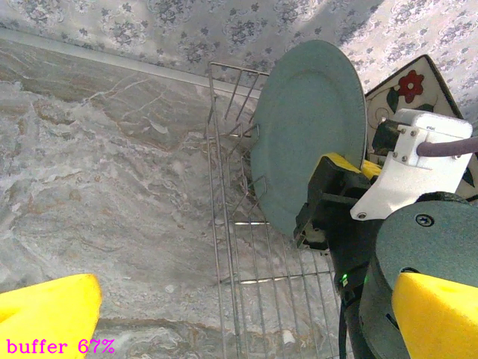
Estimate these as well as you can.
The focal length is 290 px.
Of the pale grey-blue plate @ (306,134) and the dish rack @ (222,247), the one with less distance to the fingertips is the pale grey-blue plate.
